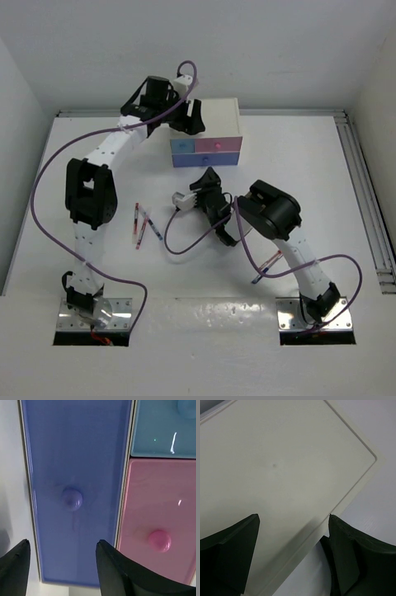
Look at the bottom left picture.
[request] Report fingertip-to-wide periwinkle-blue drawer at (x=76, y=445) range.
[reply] about 7.6cm
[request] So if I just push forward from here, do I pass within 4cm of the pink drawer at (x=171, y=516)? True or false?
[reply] false
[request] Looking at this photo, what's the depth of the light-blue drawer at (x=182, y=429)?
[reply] about 14.6cm
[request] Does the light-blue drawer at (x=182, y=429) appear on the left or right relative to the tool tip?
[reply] right
